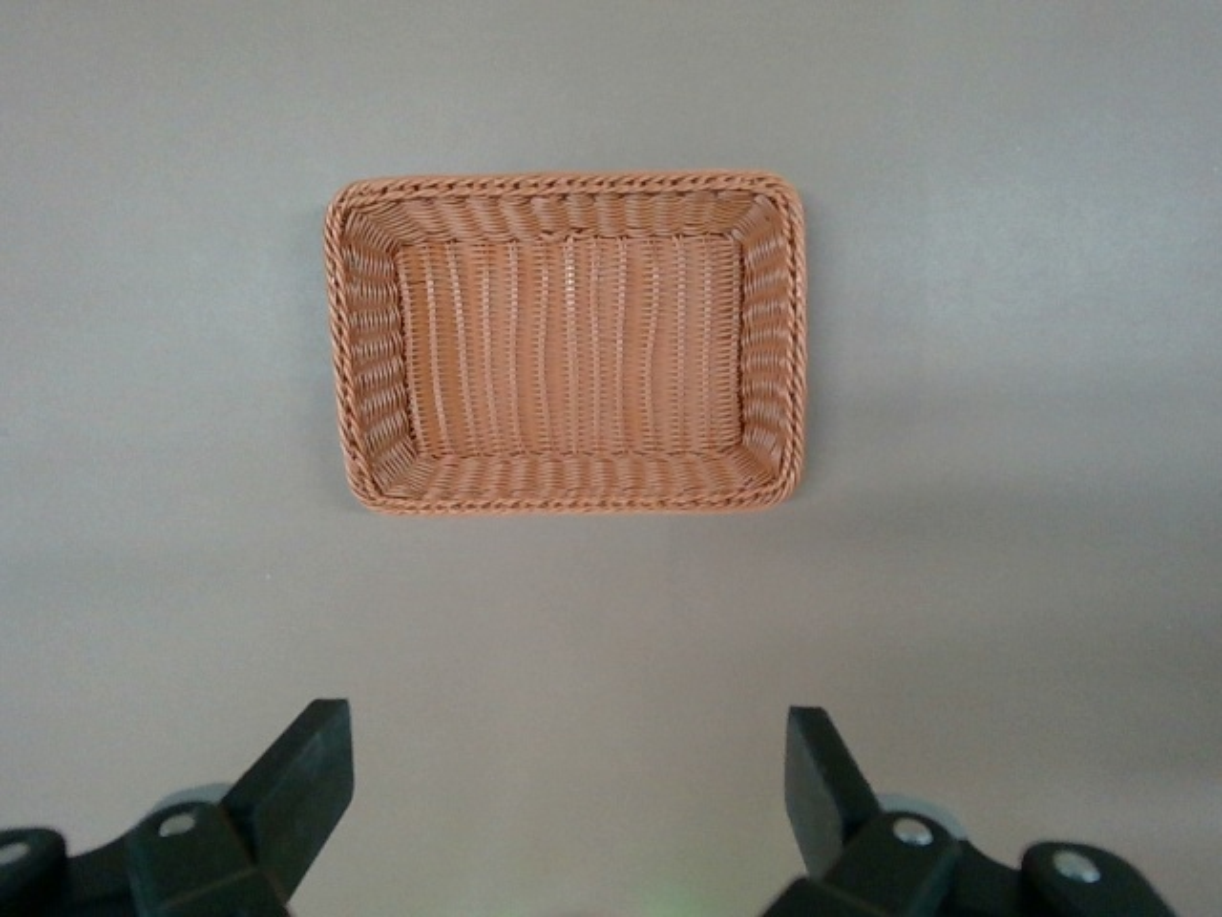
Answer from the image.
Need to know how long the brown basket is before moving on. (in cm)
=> around 34.4 cm
